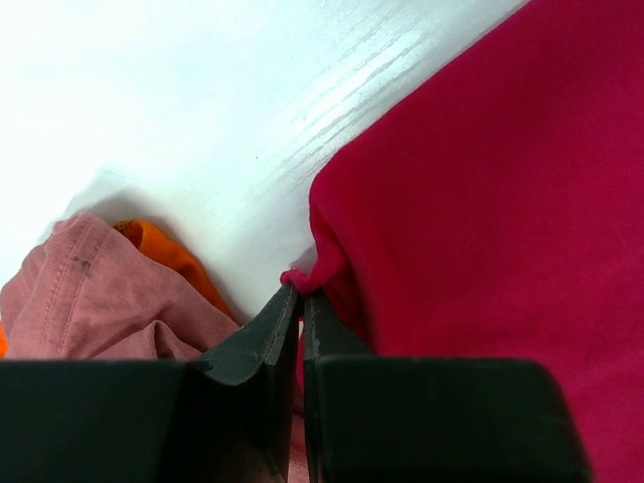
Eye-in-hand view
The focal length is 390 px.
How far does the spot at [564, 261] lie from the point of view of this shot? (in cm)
~12.9 centimeters
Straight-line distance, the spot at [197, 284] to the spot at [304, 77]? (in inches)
~3.7 inches
